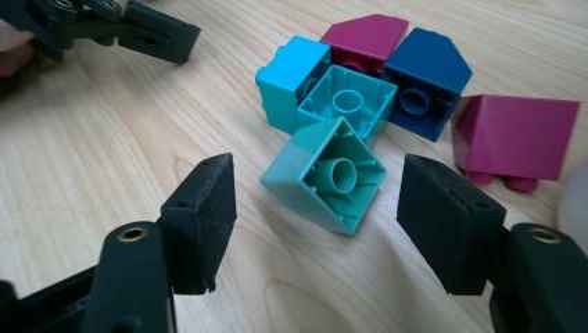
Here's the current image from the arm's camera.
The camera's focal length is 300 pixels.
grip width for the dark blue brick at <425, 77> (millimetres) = 31
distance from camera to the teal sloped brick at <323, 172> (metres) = 0.110
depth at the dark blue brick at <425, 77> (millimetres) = 117
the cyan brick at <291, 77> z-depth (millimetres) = 125
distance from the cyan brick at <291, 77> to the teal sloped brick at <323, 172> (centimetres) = 4.4
